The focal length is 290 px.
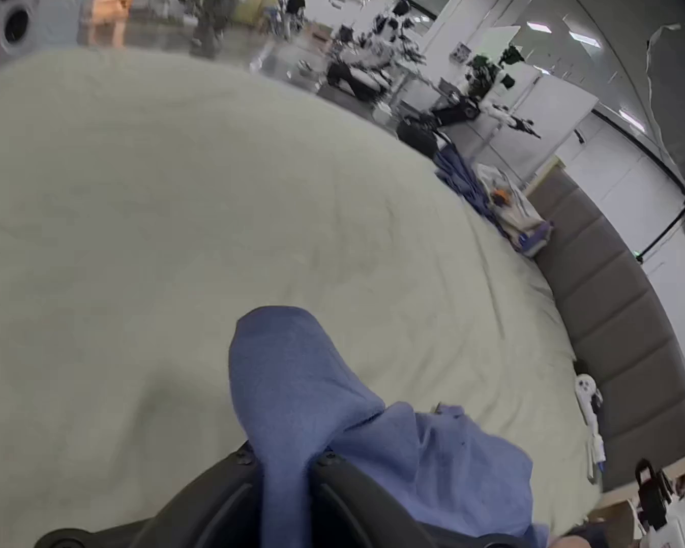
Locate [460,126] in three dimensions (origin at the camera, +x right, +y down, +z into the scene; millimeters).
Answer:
(1711, -2068, 3593)

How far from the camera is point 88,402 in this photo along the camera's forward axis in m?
0.13

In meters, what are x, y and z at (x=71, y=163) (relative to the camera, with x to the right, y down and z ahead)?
(-0.313, -0.153, 0.229)

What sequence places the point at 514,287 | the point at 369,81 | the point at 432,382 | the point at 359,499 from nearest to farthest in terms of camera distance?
the point at 359,499 → the point at 432,382 → the point at 514,287 → the point at 369,81

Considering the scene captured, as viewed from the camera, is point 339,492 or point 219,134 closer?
point 339,492

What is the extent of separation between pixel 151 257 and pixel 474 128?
412.6 cm

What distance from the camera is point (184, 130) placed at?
0.37m

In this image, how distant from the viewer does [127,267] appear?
0.20 m

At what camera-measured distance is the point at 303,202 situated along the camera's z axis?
39.0 centimetres

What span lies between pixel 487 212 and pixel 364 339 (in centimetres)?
85.8

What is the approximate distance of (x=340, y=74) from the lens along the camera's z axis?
10.836ft

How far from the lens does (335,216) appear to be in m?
0.41

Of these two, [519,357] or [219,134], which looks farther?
[519,357]

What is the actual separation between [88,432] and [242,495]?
148 millimetres

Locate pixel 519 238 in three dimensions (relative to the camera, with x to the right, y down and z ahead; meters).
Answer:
(0.639, -0.145, 0.929)

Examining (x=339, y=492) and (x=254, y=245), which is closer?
(x=339, y=492)

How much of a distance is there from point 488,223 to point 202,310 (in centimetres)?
93.6

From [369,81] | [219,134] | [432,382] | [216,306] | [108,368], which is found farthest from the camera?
[369,81]

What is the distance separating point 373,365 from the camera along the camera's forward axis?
10.88 inches

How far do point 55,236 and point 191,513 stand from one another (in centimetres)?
27.8

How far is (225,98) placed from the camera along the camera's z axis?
0.52 meters

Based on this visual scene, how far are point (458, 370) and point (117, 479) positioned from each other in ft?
1.24

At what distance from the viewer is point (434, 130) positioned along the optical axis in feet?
7.81
